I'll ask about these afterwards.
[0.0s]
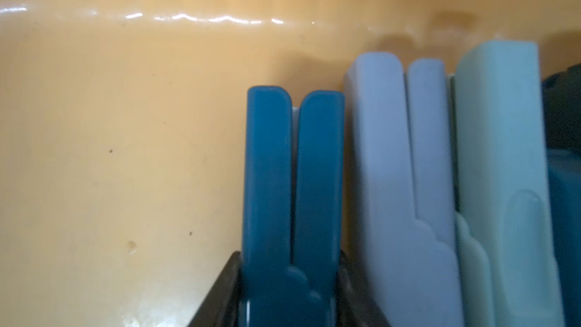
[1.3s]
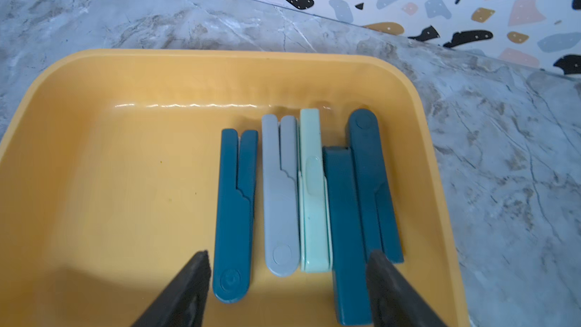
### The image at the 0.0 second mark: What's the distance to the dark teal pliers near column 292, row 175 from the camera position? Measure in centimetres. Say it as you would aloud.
eight centimetres

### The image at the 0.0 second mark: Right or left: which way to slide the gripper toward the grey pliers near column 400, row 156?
right

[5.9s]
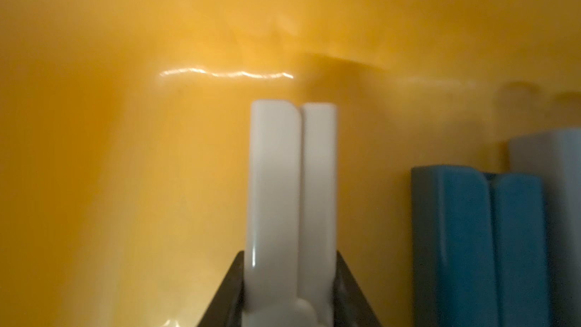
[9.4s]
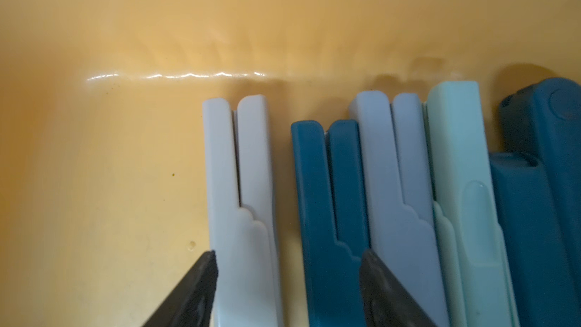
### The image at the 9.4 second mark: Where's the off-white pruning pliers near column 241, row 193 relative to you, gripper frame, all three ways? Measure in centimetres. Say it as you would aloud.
left: three centimetres; up: zero centimetres; forward: three centimetres

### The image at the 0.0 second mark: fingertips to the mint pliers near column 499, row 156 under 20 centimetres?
yes

